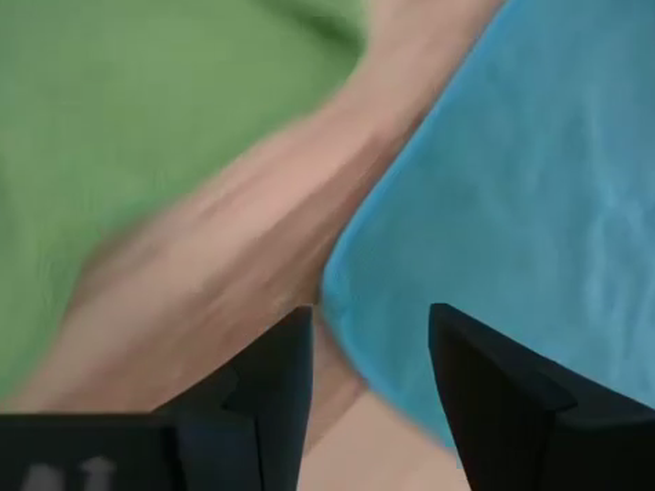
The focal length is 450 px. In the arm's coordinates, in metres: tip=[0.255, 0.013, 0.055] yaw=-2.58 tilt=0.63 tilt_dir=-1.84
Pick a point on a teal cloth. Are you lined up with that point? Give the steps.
Teal cloth: at (561, 214)
Where the gripper would land if lowered vertically: (276, 308)
Error right in the picture ≈ 0.158 m
Error up in the picture ≈ 0.044 m
Picture right, in the arm's axes = (cos(yaw), sin(yaw)) = (cos(-2.58), sin(-2.58)) = (-0.846, -0.533)
Picture up, in the arm's axes = (-sin(yaw), cos(yaw)) = (0.533, -0.846)
Move = error right · picture right + error up · picture up = 0.158 · (-0.846, -0.533) + 0.044 · (0.533, -0.846) = (-0.110, -0.121) m
New position = tip + move = (0.255, 0.013) + (-0.110, -0.121) = (0.145, -0.108) m
Length of the move = √((-0.110)² + (-0.121)²) = 0.164 m
Lined up (within 0.02 m)? 0.164 ≥ 0.02, so no
